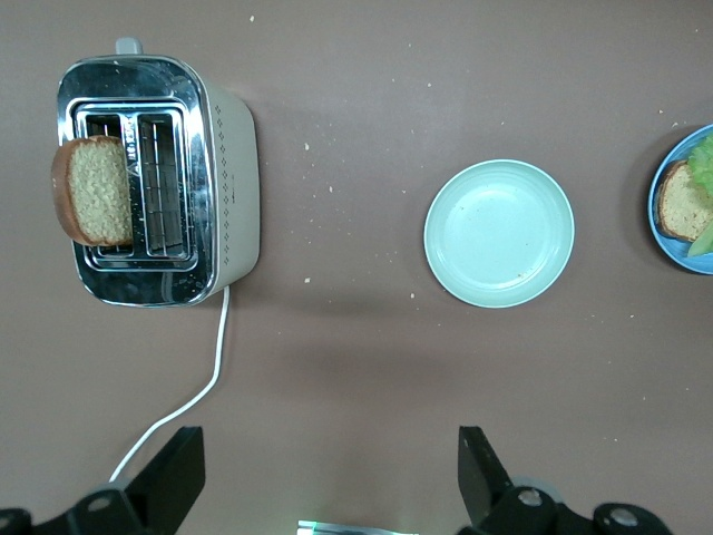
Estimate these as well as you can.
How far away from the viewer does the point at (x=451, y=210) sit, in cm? About 59 centimetres from the camera.
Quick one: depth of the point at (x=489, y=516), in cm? I'd estimate 10 centimetres.
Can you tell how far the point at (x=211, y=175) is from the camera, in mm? Its depth is about 426 millimetres.
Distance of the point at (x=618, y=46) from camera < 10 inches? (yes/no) No
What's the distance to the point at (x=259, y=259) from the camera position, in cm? Depth: 62 centimetres.
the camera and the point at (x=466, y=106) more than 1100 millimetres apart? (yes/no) No
